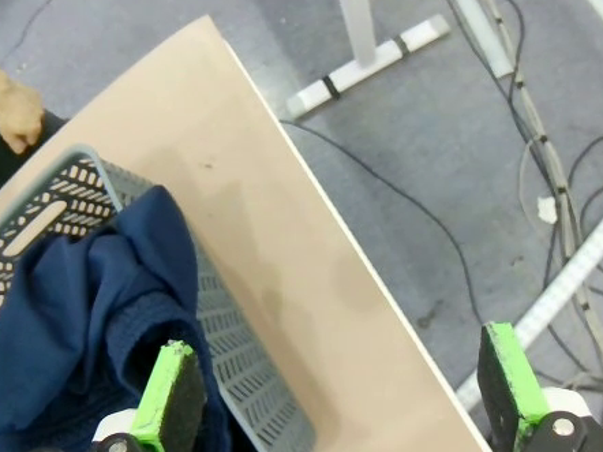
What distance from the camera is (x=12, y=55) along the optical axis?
162.3cm

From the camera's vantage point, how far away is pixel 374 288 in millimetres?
406

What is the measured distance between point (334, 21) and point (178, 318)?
49.90 inches

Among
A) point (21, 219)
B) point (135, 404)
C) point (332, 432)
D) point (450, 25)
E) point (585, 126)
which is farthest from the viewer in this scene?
point (450, 25)

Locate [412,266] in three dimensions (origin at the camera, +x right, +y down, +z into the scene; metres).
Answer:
(0.285, 0.105, 1.258)

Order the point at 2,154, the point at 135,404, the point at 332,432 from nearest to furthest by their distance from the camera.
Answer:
the point at 135,404 → the point at 332,432 → the point at 2,154

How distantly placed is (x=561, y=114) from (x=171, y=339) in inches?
49.40

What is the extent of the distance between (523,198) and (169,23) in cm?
118.3

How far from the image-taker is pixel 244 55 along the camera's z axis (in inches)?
55.25

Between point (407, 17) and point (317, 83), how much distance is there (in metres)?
0.328

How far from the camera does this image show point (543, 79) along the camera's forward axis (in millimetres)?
1212

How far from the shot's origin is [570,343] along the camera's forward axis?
1144mm

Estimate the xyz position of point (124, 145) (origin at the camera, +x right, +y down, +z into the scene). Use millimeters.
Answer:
(-175, -79, 469)

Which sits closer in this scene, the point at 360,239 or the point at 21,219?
the point at 21,219

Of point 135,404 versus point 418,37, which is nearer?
point 135,404

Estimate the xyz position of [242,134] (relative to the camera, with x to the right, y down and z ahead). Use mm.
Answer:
(-54, -82, 441)

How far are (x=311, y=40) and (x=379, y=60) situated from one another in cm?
21.7

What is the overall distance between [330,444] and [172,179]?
0.277 meters

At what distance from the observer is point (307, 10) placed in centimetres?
137.4

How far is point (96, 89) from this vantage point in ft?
4.953

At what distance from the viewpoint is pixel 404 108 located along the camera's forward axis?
4.233ft

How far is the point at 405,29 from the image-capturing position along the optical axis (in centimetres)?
130.6
